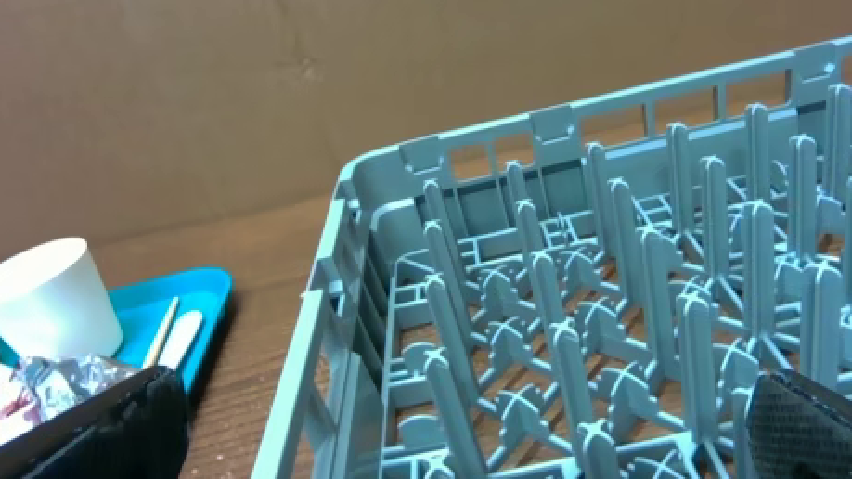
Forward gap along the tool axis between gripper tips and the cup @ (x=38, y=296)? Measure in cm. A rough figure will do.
25 cm.
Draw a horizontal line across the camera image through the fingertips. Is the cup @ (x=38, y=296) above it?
Yes.
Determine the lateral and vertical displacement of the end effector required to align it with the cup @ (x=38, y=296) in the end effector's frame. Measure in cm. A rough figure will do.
Left: 28 cm / down: 16 cm.
